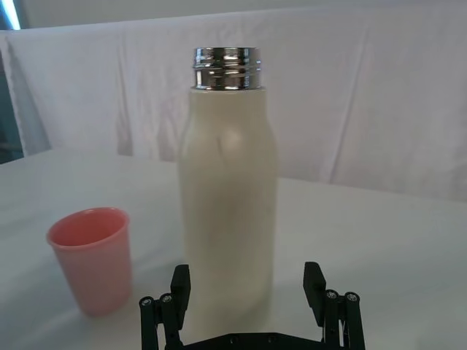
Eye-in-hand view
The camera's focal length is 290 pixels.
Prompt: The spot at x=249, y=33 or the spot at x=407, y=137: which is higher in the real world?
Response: the spot at x=249, y=33

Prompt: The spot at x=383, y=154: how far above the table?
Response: 56 millimeters

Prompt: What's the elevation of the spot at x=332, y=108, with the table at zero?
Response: 135 millimeters

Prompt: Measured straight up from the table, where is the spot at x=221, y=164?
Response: 164 millimeters

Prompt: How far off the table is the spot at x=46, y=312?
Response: 0 millimeters

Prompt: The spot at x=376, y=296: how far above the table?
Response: 0 millimeters

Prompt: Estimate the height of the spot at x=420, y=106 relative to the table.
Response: 144 millimeters

